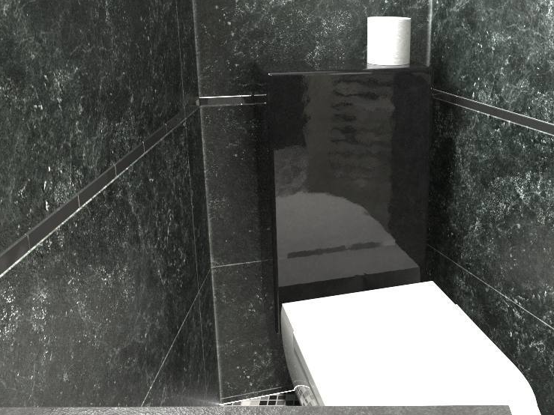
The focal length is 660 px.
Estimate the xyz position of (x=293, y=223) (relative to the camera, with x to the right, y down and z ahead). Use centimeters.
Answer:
(5, 5, 192)

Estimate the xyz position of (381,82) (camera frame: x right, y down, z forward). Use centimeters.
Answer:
(30, -35, 183)

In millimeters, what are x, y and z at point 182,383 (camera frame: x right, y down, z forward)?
(-250, 477, 1854)

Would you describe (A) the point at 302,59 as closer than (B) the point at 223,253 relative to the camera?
Yes

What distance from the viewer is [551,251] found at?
1661 millimetres

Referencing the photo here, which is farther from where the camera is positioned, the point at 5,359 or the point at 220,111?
the point at 220,111

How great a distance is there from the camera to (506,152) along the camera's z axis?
1778 millimetres

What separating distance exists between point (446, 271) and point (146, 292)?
1.07 m

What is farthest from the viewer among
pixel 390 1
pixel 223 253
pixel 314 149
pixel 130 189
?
pixel 223 253

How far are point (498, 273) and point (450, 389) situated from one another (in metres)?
0.55

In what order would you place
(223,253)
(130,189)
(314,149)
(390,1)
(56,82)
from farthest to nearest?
(223,253), (390,1), (314,149), (130,189), (56,82)

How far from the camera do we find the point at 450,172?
206 centimetres

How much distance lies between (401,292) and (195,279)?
24.0 inches

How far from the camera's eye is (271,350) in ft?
7.64

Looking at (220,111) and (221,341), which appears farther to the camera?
(221,341)

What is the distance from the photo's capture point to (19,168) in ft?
3.22

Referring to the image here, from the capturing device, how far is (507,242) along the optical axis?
184cm

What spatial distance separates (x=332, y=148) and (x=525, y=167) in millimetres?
545

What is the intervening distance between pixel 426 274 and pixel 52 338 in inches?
59.0

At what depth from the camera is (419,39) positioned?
2.06m

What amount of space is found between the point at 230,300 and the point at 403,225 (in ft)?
2.10

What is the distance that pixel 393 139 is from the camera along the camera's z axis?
6.22 ft

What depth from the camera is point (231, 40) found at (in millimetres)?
1953
